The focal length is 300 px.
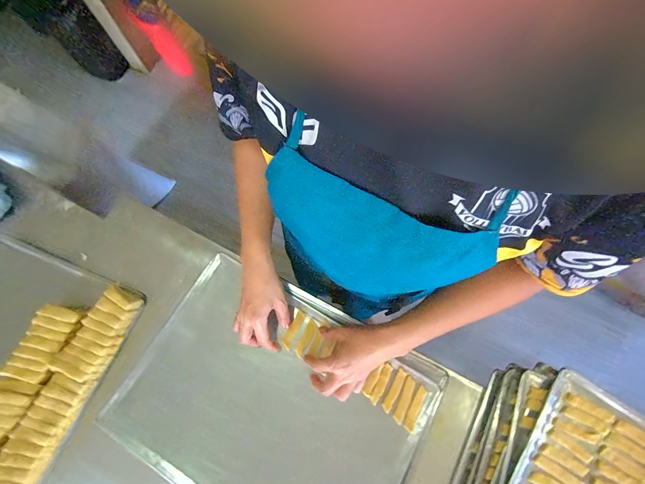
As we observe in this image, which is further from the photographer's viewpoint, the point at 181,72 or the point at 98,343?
the point at 181,72

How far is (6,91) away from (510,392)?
1.484 meters

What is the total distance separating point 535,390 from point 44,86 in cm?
156.3

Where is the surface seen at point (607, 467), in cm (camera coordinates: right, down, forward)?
(40.9, 32.5, 42.5)

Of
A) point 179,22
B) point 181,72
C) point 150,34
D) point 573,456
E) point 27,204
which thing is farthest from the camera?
point 181,72

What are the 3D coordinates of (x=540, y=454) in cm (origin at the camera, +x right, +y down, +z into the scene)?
(31.4, 30.6, 42.5)

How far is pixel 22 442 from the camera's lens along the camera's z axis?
1.438 ft

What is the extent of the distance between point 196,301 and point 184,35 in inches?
44.15

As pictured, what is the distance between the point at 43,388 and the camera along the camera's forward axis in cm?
47.0

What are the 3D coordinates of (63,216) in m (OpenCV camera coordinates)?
(-0.539, -0.053, 0.616)

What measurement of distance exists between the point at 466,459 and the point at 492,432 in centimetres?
5.7

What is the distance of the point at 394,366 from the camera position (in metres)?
0.492

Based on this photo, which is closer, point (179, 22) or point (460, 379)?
point (460, 379)

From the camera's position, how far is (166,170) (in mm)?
1410

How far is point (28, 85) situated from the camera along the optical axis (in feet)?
3.138

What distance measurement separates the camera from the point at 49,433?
1.498 ft

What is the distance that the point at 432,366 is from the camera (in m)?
0.500

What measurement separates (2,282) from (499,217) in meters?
0.831

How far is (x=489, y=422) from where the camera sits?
464 mm

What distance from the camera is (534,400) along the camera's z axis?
45.4cm

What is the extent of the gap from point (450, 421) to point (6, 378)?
71.4cm

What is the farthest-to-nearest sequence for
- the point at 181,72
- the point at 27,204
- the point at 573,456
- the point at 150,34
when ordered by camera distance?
the point at 181,72, the point at 150,34, the point at 27,204, the point at 573,456
